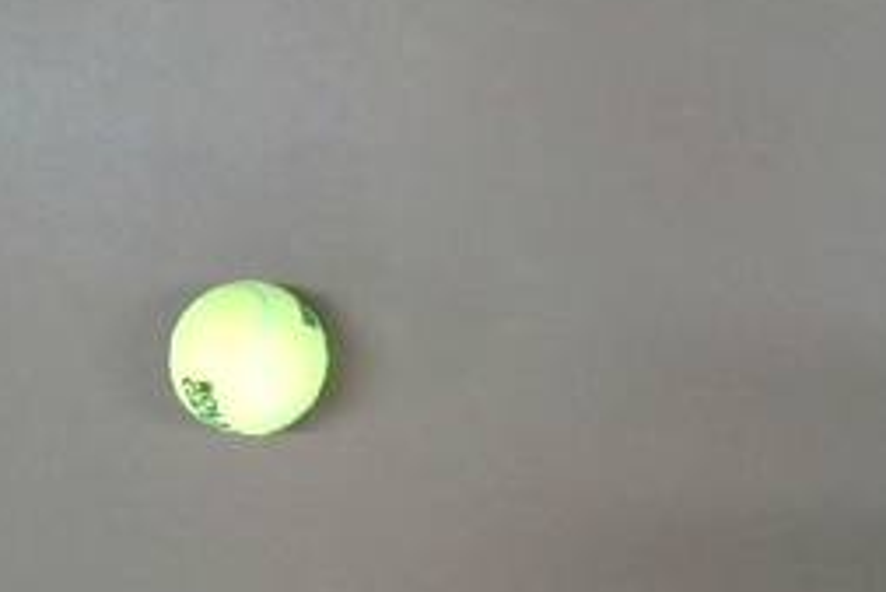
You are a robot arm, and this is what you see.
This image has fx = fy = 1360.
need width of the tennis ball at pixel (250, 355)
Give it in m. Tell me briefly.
About 0.067 metres.
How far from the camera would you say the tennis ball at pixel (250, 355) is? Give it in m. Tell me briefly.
0.574 metres, roughly.
